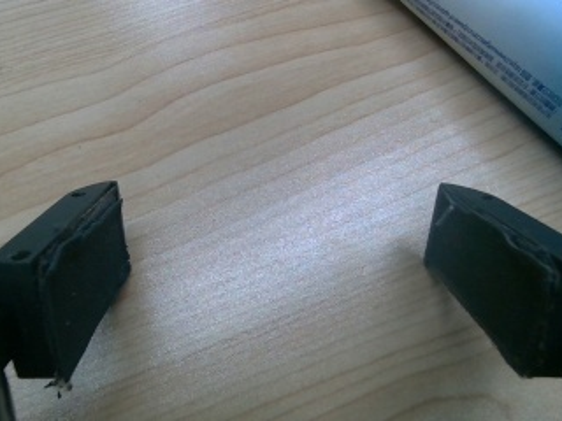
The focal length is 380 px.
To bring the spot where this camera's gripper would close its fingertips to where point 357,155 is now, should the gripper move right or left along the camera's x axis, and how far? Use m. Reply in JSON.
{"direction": "right", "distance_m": 0.022}

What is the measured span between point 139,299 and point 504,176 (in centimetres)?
11.5

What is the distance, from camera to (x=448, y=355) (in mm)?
100

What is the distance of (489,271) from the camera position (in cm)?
8.0

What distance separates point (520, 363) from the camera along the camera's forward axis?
73mm

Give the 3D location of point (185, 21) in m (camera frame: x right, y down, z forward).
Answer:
(-0.036, -0.071, 0.140)

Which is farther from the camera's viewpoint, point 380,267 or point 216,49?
point 216,49

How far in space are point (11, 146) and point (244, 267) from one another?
0.083 metres

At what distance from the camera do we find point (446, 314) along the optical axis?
0.342 feet

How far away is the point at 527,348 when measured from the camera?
72 millimetres

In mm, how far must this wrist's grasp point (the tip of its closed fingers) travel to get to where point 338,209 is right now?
15

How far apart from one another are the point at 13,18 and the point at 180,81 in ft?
0.235

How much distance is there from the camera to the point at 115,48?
0.434ft

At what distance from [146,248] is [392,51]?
0.110 m

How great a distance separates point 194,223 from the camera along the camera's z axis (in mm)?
108

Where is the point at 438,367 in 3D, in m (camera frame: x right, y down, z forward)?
(0.039, 0.040, 0.099)

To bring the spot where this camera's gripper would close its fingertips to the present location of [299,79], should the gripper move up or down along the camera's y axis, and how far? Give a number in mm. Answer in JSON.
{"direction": "up", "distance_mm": 47}

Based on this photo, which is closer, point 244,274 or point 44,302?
point 44,302

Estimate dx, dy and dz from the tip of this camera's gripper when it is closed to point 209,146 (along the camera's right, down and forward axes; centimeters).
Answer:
(-2.4, -2.2, 0.7)

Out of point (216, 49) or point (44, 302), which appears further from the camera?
point (216, 49)

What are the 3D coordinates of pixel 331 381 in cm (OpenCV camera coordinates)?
(1.2, 4.2, 9.5)

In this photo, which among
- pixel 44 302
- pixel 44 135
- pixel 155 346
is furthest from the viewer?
pixel 44 135

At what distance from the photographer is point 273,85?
131mm

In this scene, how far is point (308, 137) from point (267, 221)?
0.032 metres

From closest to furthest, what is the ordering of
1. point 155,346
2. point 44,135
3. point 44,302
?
1. point 44,302
2. point 155,346
3. point 44,135

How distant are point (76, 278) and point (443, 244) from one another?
0.081m

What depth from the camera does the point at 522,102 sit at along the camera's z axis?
0.126 meters
